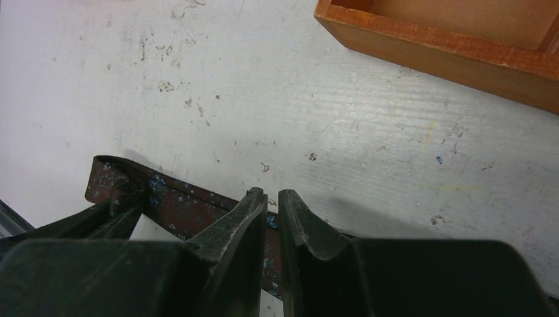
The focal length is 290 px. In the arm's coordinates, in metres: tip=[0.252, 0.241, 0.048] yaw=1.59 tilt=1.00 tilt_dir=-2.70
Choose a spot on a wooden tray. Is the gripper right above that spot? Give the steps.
Wooden tray: at (482, 43)
Spot straight below the gripper: (307, 186)
Gap right in the picture: about 0.090 m
Gap up in the picture: about 0.059 m
Picture right, in the arm's axes = (cos(yaw), sin(yaw)) = (cos(1.59), sin(1.59)) = (-0.019, 1.000)
Picture up, in the arm's axes = (-sin(yaw), cos(yaw)) = (-1.000, -0.019)
Move = gap right * picture right + gap up * picture up = 0.090 * (-0.019, 1.000) + 0.059 * (-1.000, -0.019) = (-0.061, 0.089) m
Target = tip + move = (0.252, 0.241) + (-0.061, 0.089) = (0.191, 0.330) m
Length of the move = sqrt((-0.061)^2 + 0.089^2) = 0.108 m
Lined up (within 0.02 m)? 0.108 >= 0.02, so no
